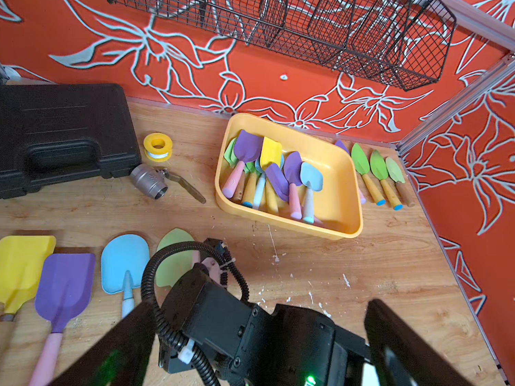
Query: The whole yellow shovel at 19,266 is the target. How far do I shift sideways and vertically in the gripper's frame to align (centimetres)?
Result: left 35.5; down 17.2
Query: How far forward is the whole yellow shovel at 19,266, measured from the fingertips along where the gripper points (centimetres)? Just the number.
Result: 18.8
